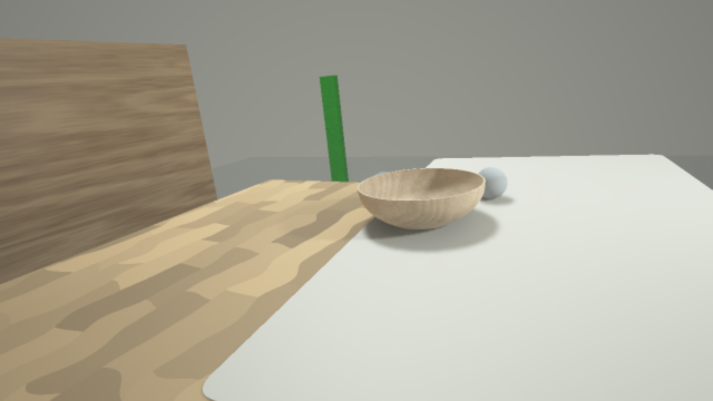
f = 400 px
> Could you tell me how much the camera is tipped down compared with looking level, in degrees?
16
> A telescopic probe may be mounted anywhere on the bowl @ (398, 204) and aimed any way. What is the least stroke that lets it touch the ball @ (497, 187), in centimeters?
2.3
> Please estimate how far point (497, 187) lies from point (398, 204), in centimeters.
16.2
